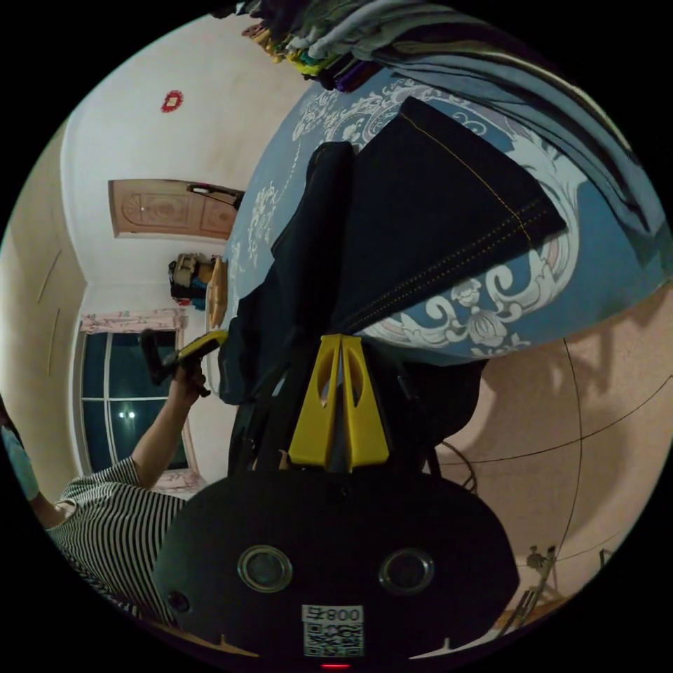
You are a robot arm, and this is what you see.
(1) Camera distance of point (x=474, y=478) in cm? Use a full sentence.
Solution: Looking through the camera, point (x=474, y=478) is about 52.4 cm away.
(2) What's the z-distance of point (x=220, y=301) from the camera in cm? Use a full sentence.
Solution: The estimated depth of point (x=220, y=301) from the camera is 91.4 cm.
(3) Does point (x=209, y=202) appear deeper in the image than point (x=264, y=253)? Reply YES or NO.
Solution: YES
